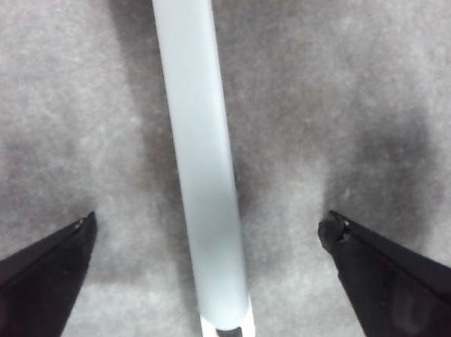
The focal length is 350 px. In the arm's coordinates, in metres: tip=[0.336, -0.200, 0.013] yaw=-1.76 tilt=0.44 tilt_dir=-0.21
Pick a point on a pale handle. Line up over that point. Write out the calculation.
Pale handle: pixel (197, 162)
Spot straight below the gripper: (211, 224)
Error right in the picture: about -0.005 m
Error up in the picture: about 0.024 m
Picture right, in the arm's axes = (cos(yaw), sin(yaw)) = (cos(-1.76), sin(-1.76)) = (-0.188, -0.982)
Picture up, in the arm's axes = (-sin(yaw), cos(yaw)) = (0.982, -0.188)
Move = error right * picture right + error up * picture up = -0.005 * (-0.188, -0.982) + 0.024 * (0.982, -0.188) = (0.025, 0.000) m
Target = tip + move = (0.336, -0.200) + (0.025, 0.000) = (0.361, -0.200) m
Distance to move = sqrt(0.025^2 + 0.000^2) = 0.025 m
Lined up before moving (within 0.02 m)? 0.025 >= 0.02, so no
